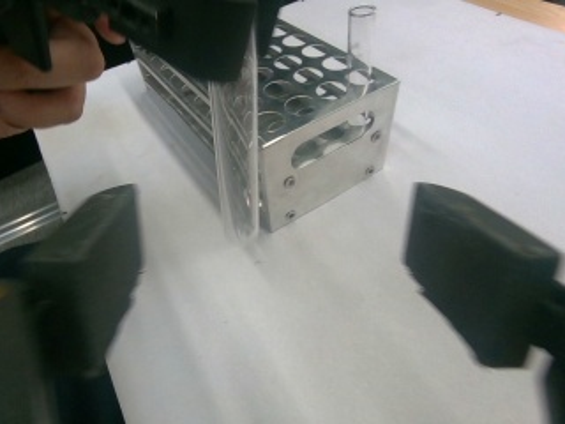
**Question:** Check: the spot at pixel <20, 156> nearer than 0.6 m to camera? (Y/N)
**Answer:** N

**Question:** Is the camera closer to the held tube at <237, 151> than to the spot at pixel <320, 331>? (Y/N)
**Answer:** Y

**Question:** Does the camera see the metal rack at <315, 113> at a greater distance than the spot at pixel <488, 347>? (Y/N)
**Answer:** Y

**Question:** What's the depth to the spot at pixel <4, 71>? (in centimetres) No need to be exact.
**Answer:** 14 cm

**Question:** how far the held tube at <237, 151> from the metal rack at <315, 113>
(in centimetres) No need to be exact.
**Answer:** 11 cm

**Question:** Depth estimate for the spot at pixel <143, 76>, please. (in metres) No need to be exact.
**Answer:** 0.38 m

